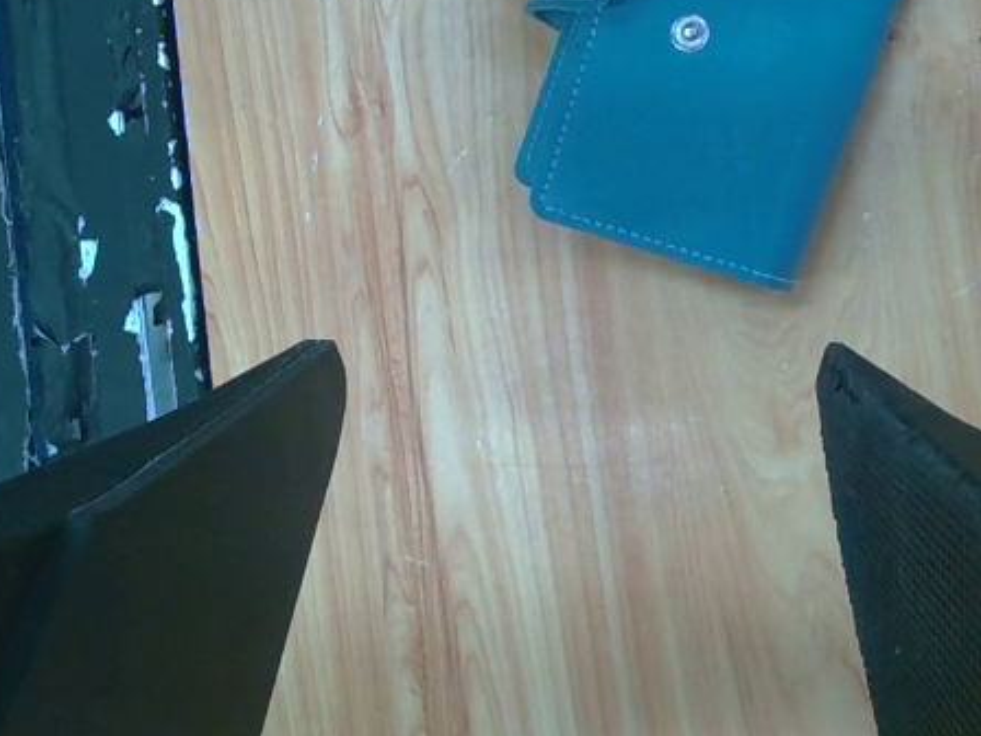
Measured left/right from the fingertips, the teal fold-over wallet seen at (714, 1) sits 3.1 centimetres to the right.
Along the tool axis, the teal fold-over wallet seen at (714, 1) sits beyond the tool tip by 10.4 centimetres.
